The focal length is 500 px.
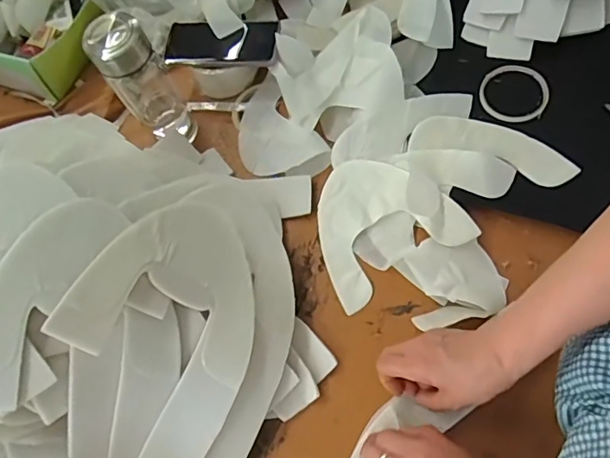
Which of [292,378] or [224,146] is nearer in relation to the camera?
[292,378]

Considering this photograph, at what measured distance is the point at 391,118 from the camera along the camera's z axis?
0.651 meters

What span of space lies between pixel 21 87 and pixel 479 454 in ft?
2.745

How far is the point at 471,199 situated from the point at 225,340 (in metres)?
0.334

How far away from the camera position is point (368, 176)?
0.643 m

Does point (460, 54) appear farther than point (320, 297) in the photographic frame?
Yes

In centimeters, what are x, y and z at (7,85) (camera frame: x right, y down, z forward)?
(-47.8, -23.1, 80.8)

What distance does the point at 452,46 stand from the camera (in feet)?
2.281

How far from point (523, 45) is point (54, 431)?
71.0cm

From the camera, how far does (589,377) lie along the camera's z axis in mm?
408

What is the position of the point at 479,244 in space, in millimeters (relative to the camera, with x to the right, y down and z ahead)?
(207, 19, 600)

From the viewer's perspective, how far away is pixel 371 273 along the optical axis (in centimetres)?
61.1

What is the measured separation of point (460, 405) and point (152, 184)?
410 mm

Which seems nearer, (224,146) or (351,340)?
(351,340)

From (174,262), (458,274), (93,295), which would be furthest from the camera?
(458,274)

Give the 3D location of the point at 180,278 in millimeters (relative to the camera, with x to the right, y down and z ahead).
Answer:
(-128, 51, 518)

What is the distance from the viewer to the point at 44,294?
0.467m

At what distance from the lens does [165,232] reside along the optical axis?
51.8 centimetres

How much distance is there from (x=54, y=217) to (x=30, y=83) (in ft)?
1.329

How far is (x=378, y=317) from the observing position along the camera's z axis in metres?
0.593

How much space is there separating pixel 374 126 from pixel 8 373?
48.5 centimetres

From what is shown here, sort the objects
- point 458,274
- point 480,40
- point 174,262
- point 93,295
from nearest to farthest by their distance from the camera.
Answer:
point 93,295 < point 174,262 < point 458,274 < point 480,40

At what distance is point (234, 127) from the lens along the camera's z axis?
718 mm
